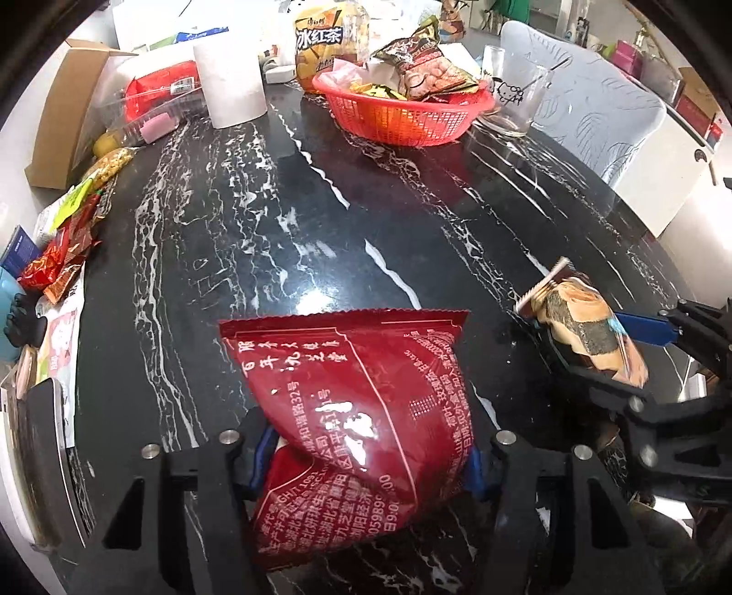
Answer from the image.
(1) Need depth of the red packet near x=357, y=408 from the camera. Measure in cm.
Solution: 6.9
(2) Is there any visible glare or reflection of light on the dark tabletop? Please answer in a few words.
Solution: Yes, a bright reflection.
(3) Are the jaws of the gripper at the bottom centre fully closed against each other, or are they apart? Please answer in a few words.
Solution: Apart, partly open.
(4) Let me know the depth of the surface at x=346, y=300. Measure in cm.
Solution: 14.8
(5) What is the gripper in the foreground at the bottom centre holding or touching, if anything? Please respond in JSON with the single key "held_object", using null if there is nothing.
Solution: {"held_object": "red packet with white printed text"}
(6) Guess how far the surface at x=393, y=415 is from the lens. Measure in cm.
Solution: 6.8
(7) How far away from the viewer does the surface at x=294, y=224 sit? Measure in cm.
Solution: 17.5
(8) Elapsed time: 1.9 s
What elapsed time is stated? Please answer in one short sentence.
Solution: The stated elapsed time is 1.9 s.
